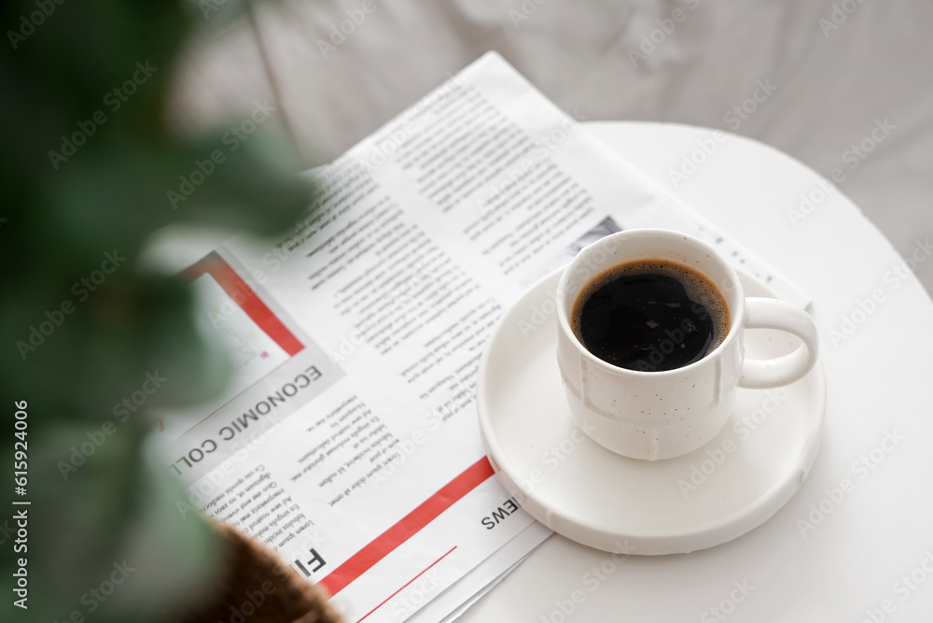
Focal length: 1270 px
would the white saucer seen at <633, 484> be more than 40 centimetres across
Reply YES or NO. NO
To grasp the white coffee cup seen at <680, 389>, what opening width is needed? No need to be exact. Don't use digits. Nine centimetres
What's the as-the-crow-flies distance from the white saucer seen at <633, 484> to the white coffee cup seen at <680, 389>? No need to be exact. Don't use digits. Seven centimetres
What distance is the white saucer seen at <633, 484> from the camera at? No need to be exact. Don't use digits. Fifty-seven centimetres
